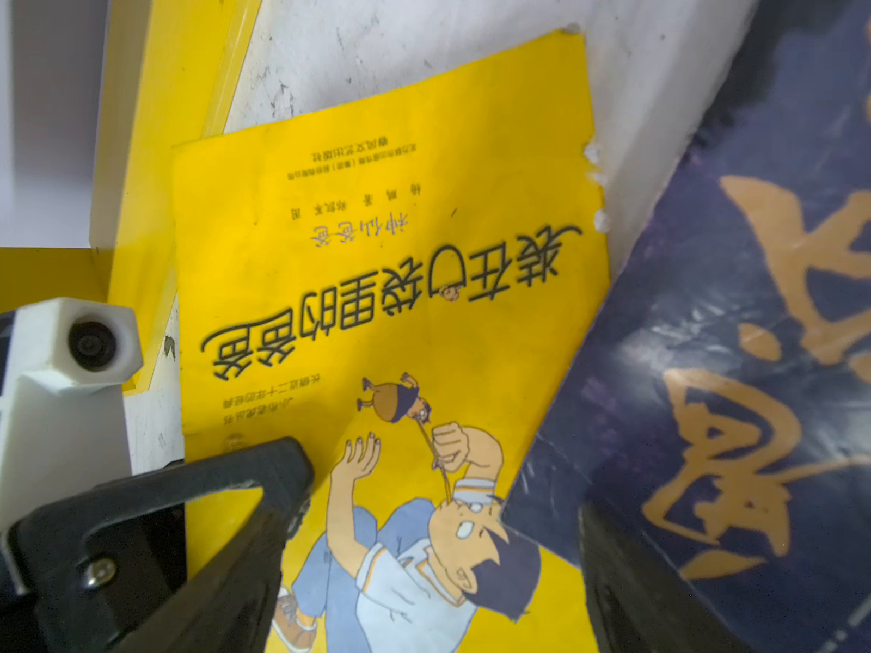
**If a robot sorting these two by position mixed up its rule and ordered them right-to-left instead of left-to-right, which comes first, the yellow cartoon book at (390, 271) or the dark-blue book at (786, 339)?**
The dark-blue book

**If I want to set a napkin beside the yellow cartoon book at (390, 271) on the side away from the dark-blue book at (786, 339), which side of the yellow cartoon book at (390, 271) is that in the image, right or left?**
Left

